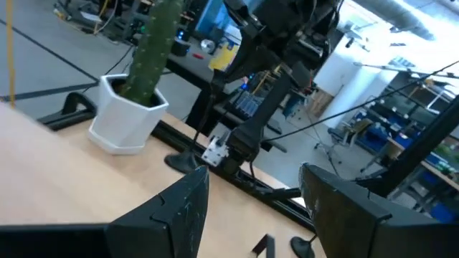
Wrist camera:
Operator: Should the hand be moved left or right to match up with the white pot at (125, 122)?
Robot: left
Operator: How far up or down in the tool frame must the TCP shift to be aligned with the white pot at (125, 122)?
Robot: 8.8 centimeters down
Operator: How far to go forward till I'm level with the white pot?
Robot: 35.1 centimeters
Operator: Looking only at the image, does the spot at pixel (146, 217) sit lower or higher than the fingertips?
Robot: lower
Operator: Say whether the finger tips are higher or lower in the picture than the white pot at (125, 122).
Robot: lower
